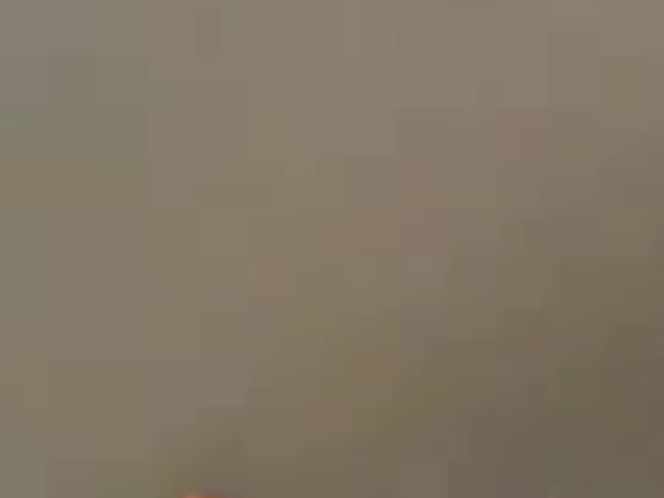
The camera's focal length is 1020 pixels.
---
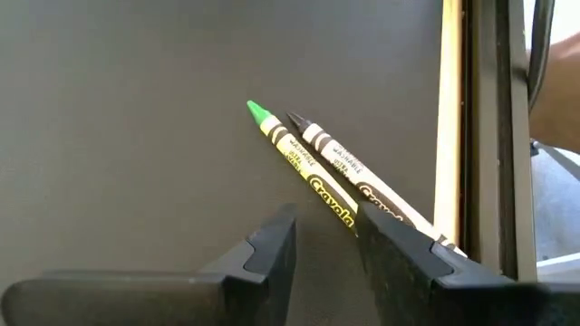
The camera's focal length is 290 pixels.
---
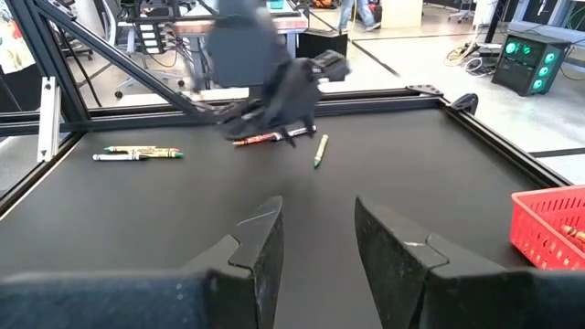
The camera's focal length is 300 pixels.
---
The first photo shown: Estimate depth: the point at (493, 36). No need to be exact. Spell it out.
Sixteen centimetres.
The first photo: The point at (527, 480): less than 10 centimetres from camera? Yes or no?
No.
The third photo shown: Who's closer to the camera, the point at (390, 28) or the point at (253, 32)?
The point at (253, 32).
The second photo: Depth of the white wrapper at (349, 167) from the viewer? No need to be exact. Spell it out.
Twelve centimetres.
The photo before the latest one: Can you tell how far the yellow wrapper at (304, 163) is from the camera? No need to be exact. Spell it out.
Twelve centimetres.
